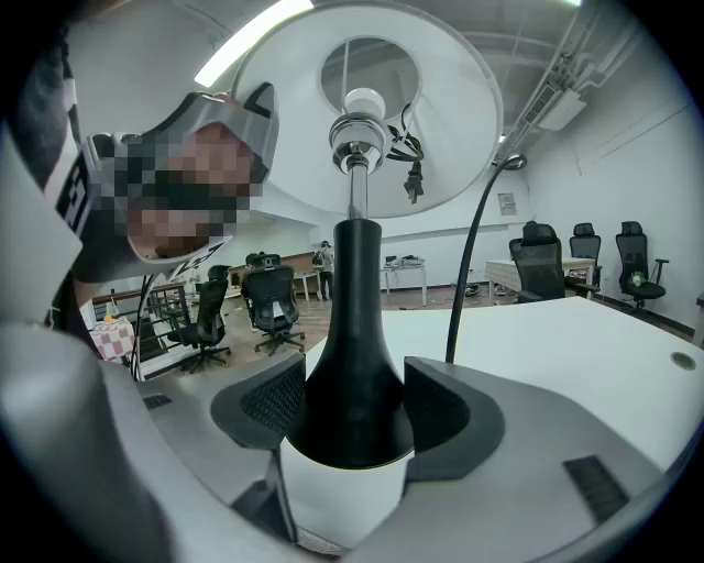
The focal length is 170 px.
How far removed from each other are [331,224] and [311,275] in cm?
157.9

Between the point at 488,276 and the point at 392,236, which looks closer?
the point at 488,276

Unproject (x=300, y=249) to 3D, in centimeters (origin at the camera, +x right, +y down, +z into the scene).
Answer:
(-165.5, -83.9, 496.5)

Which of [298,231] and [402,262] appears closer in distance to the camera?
[402,262]

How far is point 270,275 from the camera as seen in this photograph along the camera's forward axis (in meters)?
1.54

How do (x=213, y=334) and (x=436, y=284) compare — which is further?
(x=436, y=284)

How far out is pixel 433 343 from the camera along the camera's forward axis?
13.57 inches

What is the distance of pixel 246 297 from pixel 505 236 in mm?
5387

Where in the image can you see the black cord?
(468,254)

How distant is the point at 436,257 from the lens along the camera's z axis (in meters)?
3.99

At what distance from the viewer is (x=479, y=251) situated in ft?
11.76

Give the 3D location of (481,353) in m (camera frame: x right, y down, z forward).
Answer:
(0.253, 0.155, 0.266)

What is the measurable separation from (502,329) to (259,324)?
1841mm

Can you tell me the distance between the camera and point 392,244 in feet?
14.10

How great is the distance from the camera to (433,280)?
4.09 metres

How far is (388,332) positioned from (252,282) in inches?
58.59

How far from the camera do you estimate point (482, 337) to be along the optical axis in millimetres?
322

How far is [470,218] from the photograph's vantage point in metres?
3.47
